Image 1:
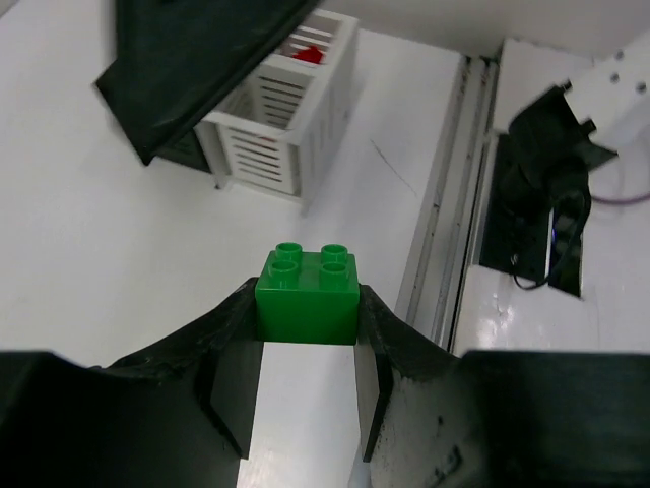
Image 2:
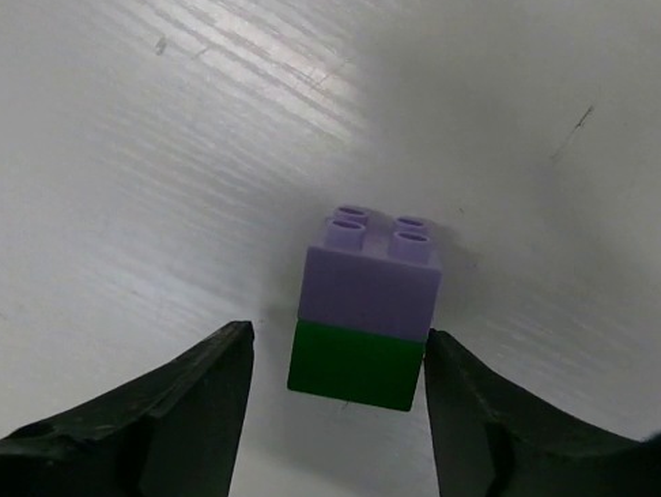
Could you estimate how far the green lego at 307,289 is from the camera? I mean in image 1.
That's 12.1 cm.

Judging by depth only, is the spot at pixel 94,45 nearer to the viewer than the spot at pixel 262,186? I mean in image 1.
No

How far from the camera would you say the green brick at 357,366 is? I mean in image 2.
Around 12.9 cm.

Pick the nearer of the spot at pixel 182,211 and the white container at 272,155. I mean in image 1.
It looks like the white container at 272,155 is nearer.

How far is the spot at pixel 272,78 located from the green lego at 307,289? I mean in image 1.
34.9 cm or so.

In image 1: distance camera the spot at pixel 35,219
Roughly 46.1 cm from the viewpoint.

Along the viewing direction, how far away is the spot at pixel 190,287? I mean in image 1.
The depth is 43.0 cm.

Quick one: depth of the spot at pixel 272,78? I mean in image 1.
I'd estimate 41.2 cm.

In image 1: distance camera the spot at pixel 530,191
42.5 cm.

